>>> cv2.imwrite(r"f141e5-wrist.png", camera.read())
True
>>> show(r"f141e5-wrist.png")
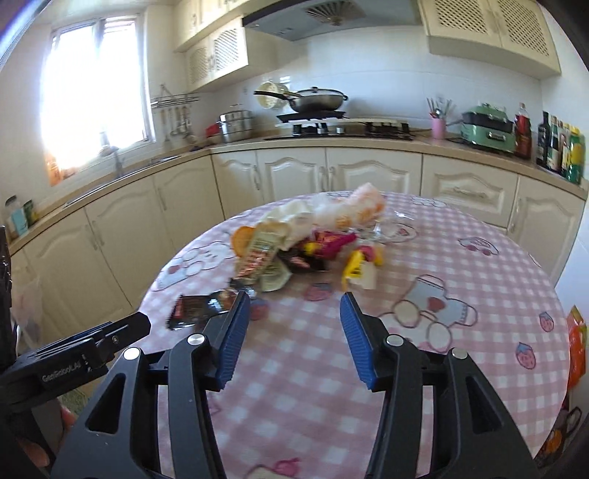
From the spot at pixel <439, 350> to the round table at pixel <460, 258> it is 15 cm.
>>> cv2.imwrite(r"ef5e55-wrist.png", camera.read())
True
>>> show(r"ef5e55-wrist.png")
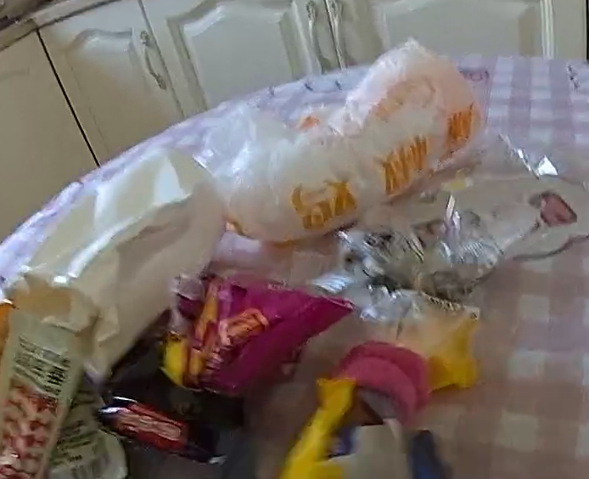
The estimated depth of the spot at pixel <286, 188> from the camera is 20 cm.
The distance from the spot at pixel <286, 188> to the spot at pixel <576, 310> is 11 cm.
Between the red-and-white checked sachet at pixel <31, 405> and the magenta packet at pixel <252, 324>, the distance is 8 cm.
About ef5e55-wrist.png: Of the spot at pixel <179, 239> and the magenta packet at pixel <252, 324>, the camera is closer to the magenta packet at pixel <252, 324>.
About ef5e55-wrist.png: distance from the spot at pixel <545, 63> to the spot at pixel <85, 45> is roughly 110 cm
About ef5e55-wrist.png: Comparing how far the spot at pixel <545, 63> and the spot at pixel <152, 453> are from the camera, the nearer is the spot at pixel <152, 453>.
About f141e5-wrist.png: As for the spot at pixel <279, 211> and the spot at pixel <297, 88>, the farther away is the spot at pixel <297, 88>.
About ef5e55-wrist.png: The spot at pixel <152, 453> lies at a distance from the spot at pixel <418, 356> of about 9 cm.
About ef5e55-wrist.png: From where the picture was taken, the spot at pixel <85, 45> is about 112 cm away.
